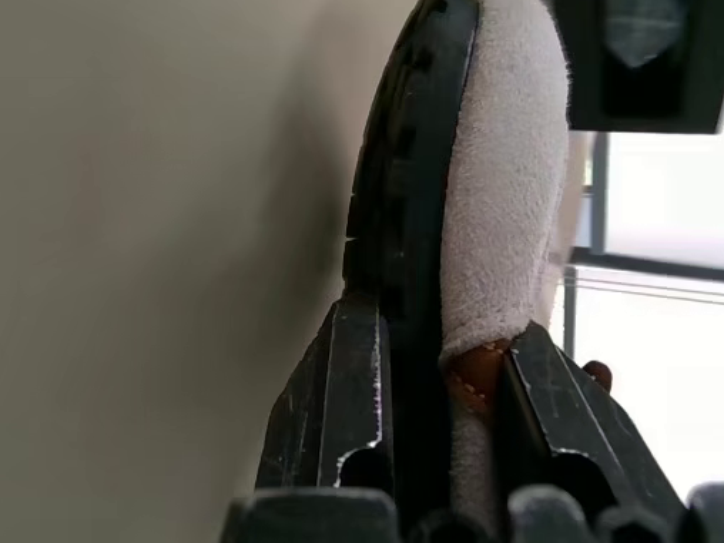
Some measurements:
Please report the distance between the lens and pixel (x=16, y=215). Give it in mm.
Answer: Around 72 millimetres.
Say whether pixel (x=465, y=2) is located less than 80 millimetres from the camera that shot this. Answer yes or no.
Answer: No.
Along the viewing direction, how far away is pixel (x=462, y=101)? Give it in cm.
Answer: Around 9.2 centimetres.
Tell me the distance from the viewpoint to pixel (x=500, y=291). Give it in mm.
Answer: Around 79 millimetres.
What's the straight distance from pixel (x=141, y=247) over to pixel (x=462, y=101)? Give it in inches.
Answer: Around 2.2 inches.
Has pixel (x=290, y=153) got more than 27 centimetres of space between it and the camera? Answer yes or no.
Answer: No.
